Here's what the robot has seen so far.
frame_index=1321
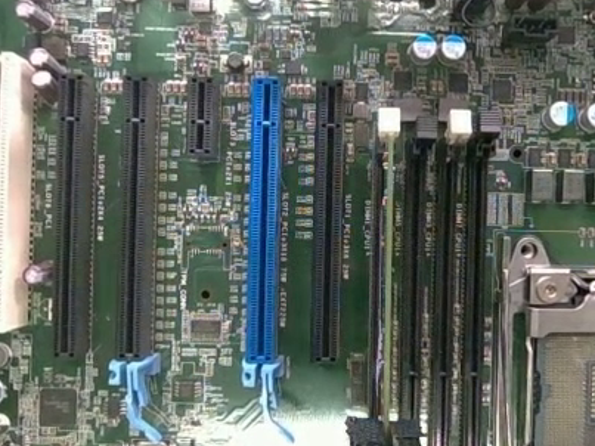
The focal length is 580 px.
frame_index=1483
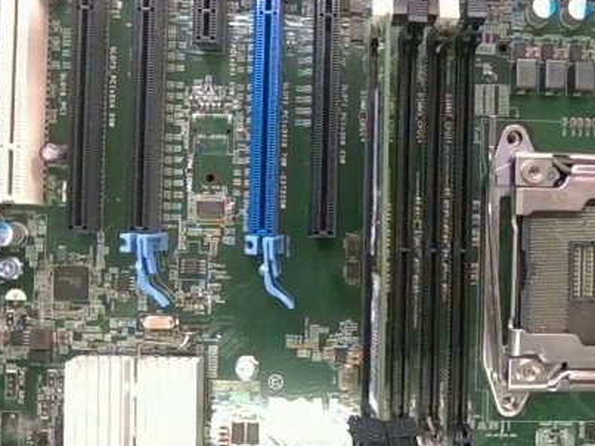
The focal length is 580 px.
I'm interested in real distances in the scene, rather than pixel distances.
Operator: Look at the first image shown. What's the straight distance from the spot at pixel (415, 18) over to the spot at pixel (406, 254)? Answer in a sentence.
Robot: In the real scene, the spot at pixel (415, 18) and the spot at pixel (406, 254) are separated by 3.1 in, point to point.
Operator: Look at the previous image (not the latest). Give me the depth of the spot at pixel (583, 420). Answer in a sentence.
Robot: From the lens, the spot at pixel (583, 420) is about 7.2 in away.
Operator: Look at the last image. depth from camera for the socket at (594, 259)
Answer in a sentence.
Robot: From where the picture was taken, the socket at (594, 259) is about 7.7 in away.
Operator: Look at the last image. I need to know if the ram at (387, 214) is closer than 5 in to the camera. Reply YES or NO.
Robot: NO.
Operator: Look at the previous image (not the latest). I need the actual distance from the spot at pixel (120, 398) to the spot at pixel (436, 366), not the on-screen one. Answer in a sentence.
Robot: The distance separating the spot at pixel (120, 398) and the spot at pixel (436, 366) is roughly 4.1 in.
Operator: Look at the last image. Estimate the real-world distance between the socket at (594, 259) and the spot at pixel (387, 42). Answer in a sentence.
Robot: The distance of the socket at (594, 259) from the spot at pixel (387, 42) is about 4.1 in.
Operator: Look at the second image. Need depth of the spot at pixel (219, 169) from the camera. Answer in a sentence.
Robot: The z-distance from the camera to the spot at pixel (219, 169) is 8.2 in.
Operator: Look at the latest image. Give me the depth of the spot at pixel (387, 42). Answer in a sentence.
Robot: The spot at pixel (387, 42) has a depth from the camera of 7.1 in.
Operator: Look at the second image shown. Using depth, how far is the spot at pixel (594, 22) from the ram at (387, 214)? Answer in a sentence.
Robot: The vector from the spot at pixel (594, 22) to the ram at (387, 214) has a length of 4.0 in.
